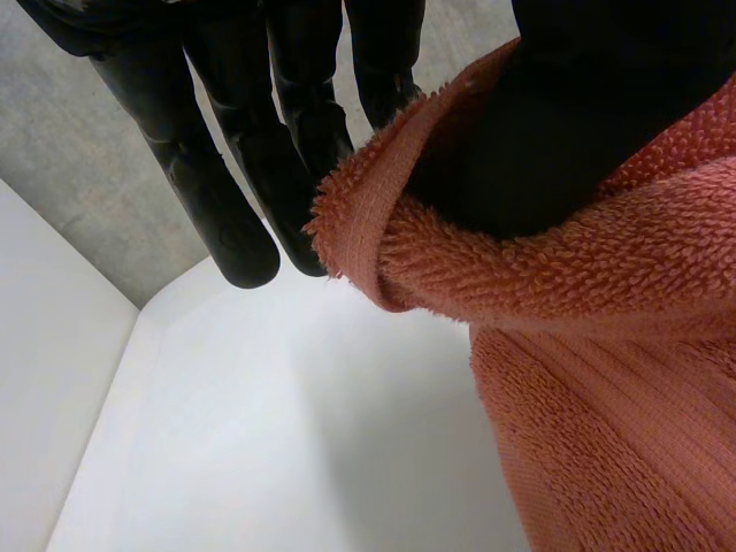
Query: Need depth of the bench located at [289, 437] from the camera. I need it in cm. Digits only.
Result: 25.5
Query: Give the 3D distance separating point [21, 270] and the bench located at [289, 437]. I need it in cm. Digits only.
Result: 38.6
Query: How much distance separates the camera from point [2, 240], in cm? Digits only.
Result: 46.3
Query: Report the depth value at point [21, 270]. I need it in cm. Digits only.
Result: 46.0
